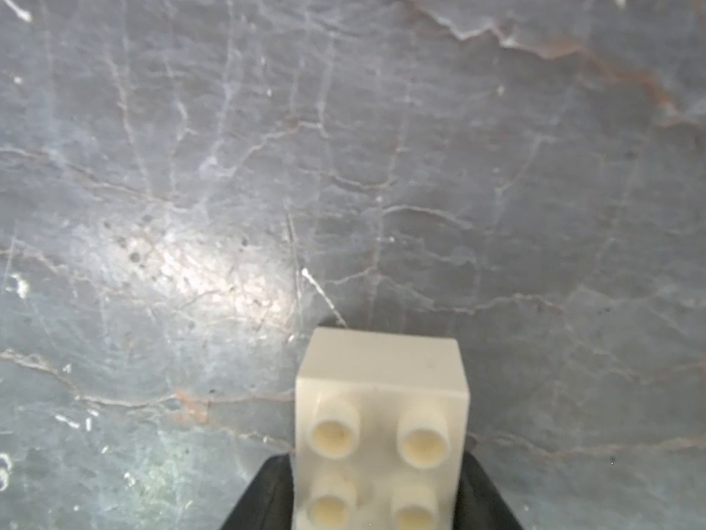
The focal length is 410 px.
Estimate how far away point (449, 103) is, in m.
0.078
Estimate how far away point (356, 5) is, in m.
0.075
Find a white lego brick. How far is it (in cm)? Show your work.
Pixel: (383, 396)
Endpoints: (294, 468), (458, 472)
Size in the image = √((458 − 294)² + (472 − 468)²) = 164 px
True size ≈ 3.1 cm
Depth = focal length × true size / size in the image = 410 × 3.1 / 164 = 7.8 cm
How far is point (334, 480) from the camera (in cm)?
7.9
